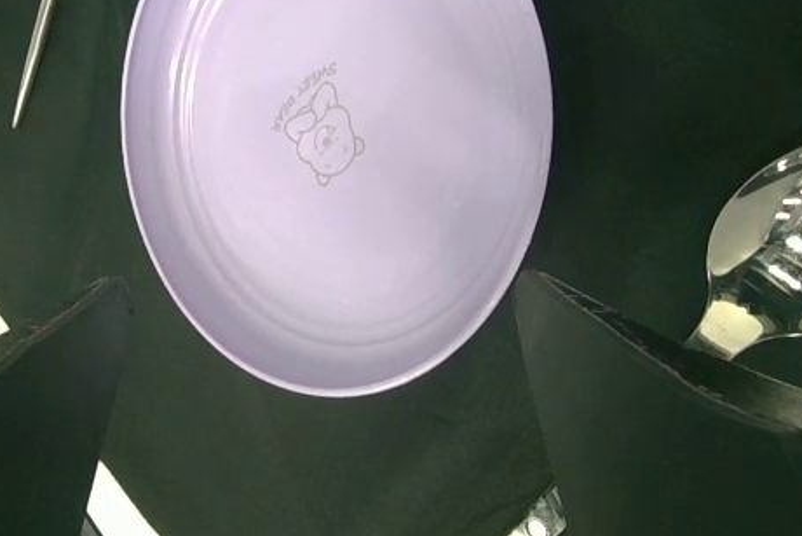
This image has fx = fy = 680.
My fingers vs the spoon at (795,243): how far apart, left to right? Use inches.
right 4.7 inches
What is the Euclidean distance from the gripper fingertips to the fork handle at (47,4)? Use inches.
about 12.0 inches
